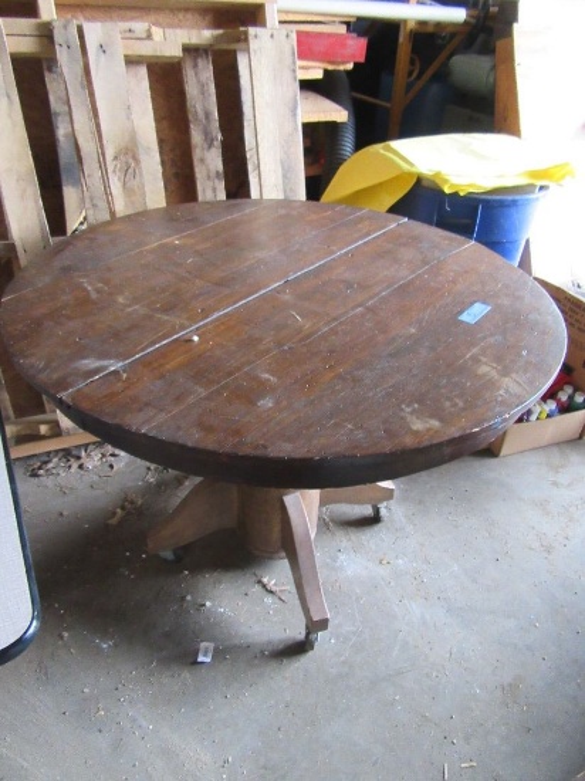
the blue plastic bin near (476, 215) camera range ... 259cm
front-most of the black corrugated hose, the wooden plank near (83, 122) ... The wooden plank
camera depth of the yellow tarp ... 257cm
